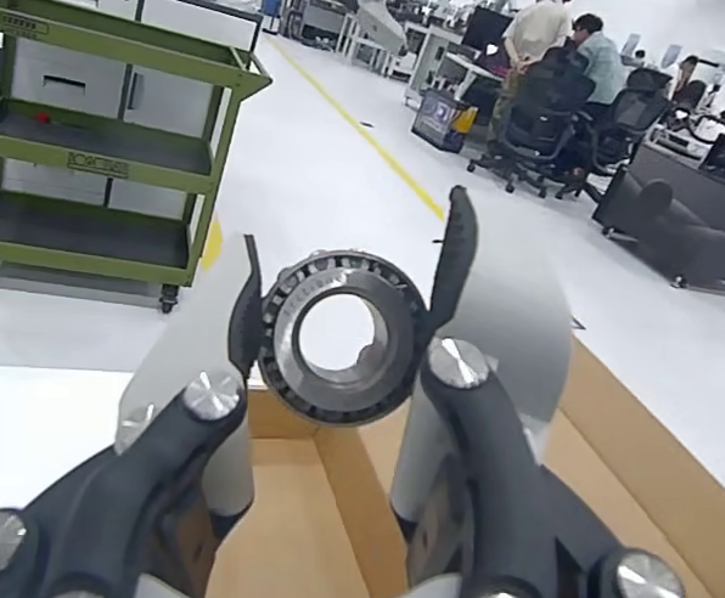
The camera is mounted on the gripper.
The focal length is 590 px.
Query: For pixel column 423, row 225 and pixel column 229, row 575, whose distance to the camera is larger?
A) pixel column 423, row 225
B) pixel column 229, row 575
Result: A)
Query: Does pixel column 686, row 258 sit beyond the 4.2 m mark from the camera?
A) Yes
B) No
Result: B)
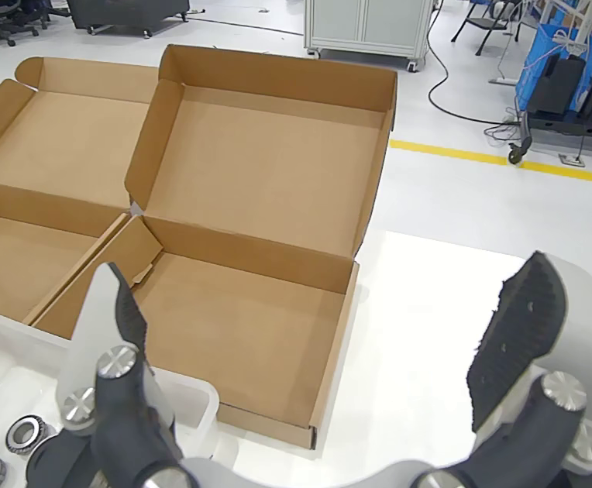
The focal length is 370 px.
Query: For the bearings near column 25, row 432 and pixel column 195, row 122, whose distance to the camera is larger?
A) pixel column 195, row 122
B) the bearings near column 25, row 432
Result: A)
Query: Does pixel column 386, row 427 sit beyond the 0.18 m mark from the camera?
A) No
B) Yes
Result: B)
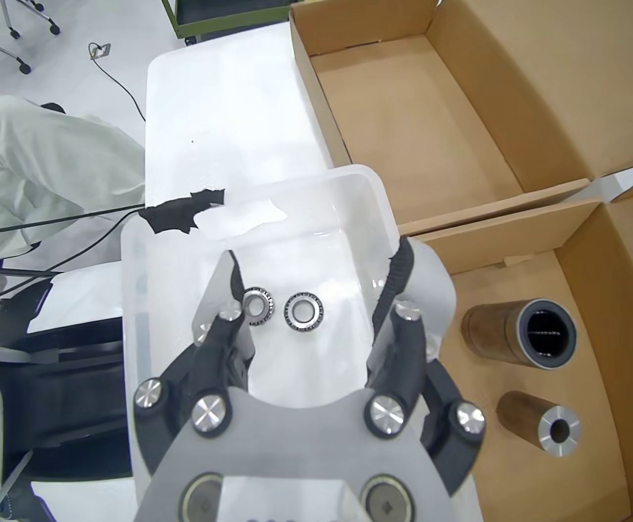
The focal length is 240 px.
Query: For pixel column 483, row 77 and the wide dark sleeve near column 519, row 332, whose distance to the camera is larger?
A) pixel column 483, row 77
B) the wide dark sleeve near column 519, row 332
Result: A)
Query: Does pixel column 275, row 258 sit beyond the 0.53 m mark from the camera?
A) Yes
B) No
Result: B)
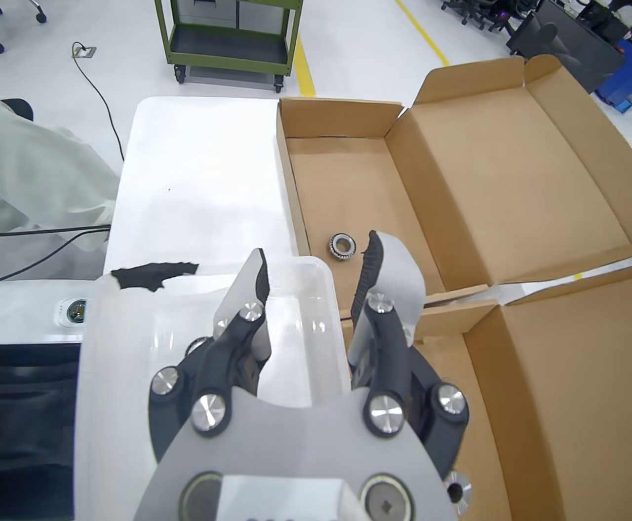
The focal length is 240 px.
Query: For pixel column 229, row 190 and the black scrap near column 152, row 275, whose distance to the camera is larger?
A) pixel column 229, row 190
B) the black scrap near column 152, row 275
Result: A)
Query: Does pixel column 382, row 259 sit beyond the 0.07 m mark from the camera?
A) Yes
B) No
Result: A)
